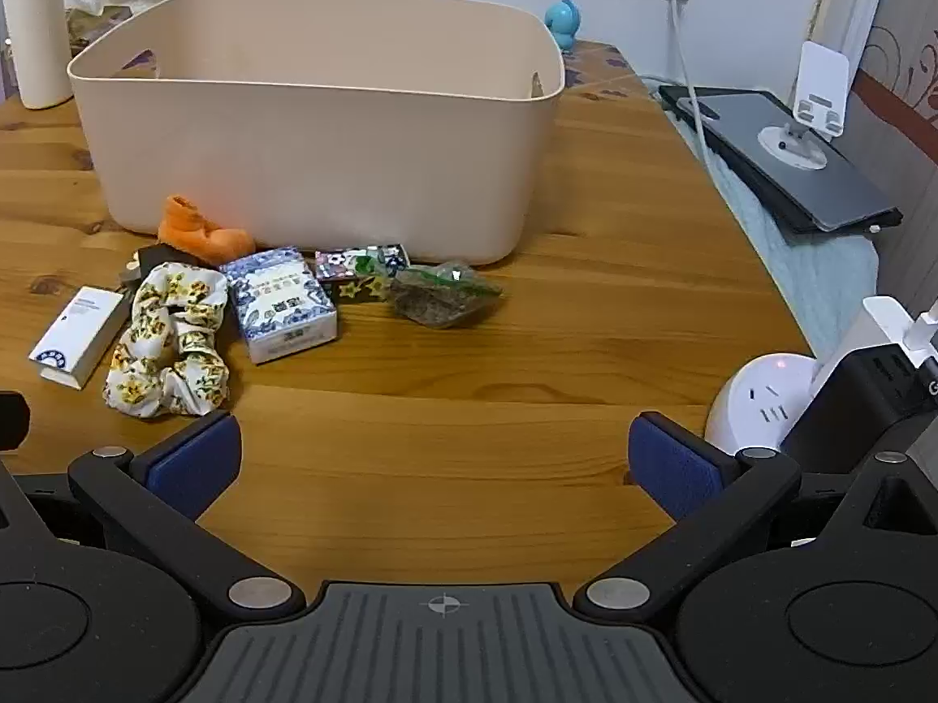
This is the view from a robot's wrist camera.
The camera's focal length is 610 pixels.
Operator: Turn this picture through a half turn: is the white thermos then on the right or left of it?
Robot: right
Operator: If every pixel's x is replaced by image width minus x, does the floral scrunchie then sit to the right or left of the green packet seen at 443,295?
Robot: right
